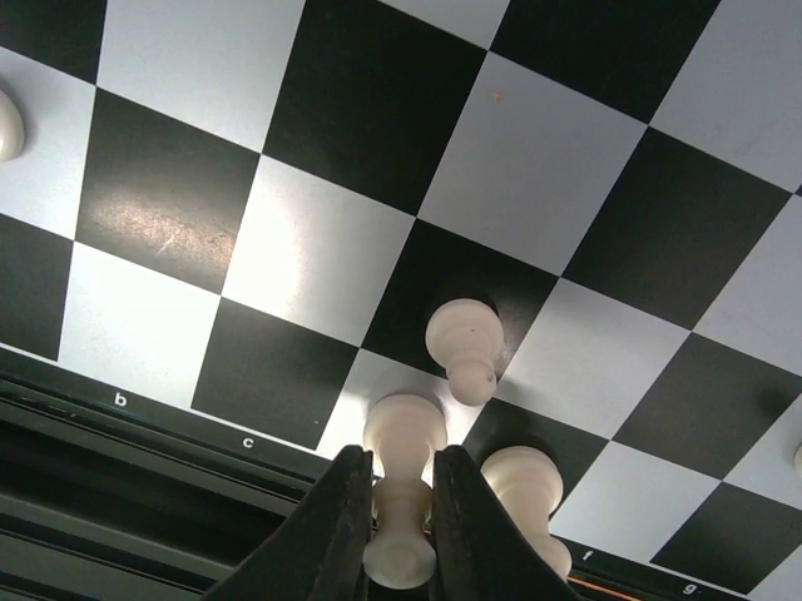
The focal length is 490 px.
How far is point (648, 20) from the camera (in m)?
0.081
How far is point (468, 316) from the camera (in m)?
0.097
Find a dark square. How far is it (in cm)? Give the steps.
Pixel: (377, 84)
Opposite edges: (289, 64), (451, 131)
Span in pixels = √((451 − 289)² + (131 − 64)²) = 175 px
Real span ≈ 3.1 cm
Depth = focal length × real span / span in pixels = 490 × 3.1 / 175 = 8.7 cm
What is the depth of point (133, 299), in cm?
10.5
